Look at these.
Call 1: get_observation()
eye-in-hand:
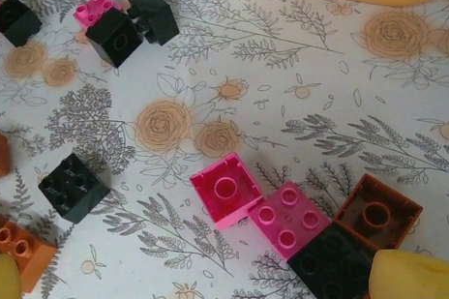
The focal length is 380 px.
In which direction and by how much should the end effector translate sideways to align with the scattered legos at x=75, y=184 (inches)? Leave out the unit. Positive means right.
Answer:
-2.8
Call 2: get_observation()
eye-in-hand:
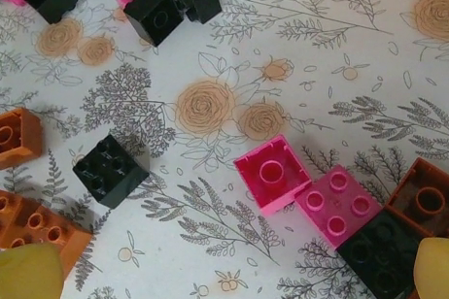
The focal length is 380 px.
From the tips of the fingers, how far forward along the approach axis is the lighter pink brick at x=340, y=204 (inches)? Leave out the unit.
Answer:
3.4
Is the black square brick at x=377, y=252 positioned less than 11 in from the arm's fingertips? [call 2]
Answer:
yes
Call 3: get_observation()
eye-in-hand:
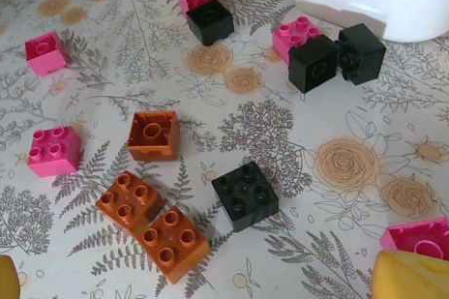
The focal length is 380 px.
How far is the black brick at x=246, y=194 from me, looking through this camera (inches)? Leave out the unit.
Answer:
9.1
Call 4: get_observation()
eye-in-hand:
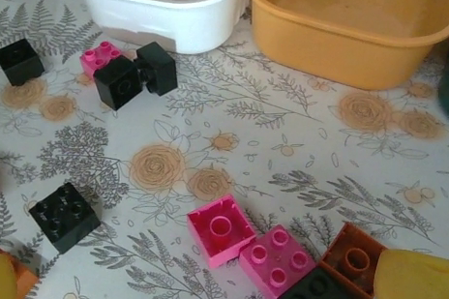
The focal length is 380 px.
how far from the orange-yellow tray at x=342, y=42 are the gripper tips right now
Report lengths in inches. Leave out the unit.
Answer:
9.4
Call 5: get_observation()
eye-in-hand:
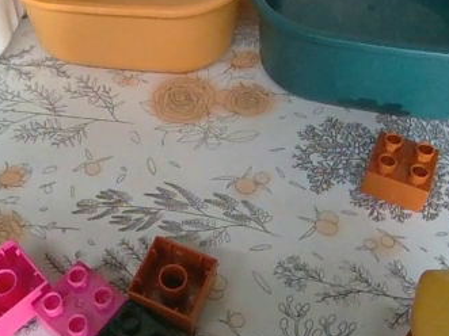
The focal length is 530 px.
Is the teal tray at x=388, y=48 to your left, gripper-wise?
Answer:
no
